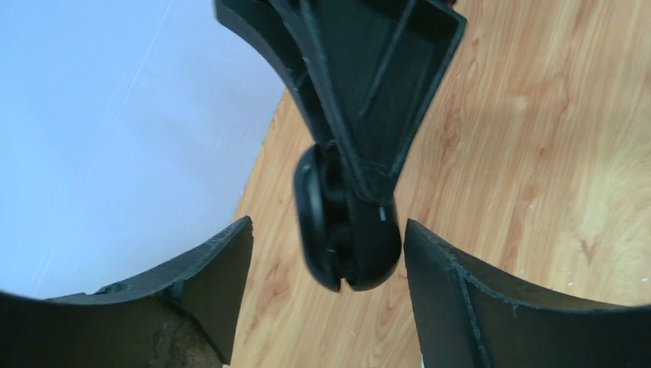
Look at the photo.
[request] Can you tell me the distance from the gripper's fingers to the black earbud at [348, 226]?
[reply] 1.6 cm
